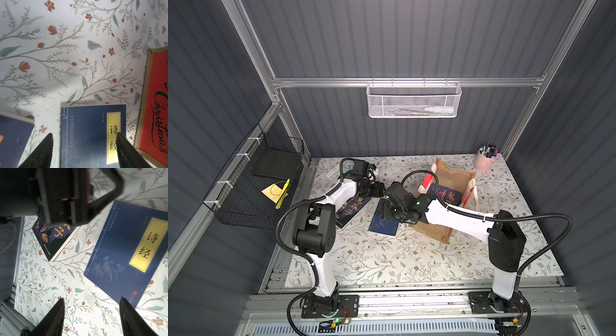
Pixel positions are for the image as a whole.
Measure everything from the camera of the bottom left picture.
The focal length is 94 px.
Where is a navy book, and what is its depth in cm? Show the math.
Position in the image: (130, 249)
Edges: (101, 232), (159, 263)
Size in pixels = sqrt((159 - 101)^2 + (263 - 232)^2) = 66 px
Physical size: about 13.5 cm
Distance = focal length * physical size / size in pixels = 94 * 13.5 / 66 = 19.2 cm
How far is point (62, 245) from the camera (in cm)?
28.7
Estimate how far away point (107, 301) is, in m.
0.221
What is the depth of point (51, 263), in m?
0.305
